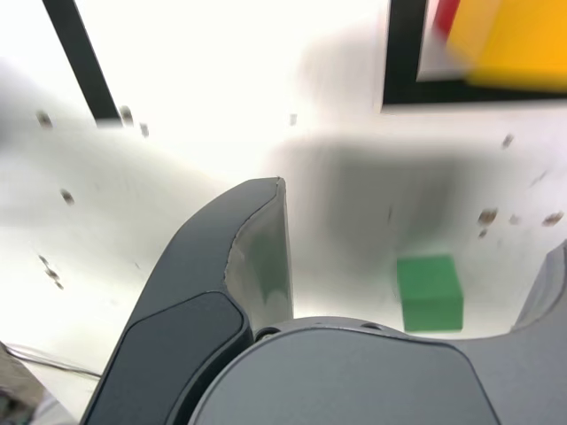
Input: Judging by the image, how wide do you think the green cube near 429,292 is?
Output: 40 mm
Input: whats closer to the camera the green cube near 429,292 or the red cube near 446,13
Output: the red cube
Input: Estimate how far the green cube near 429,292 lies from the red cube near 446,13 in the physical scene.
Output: 171 mm
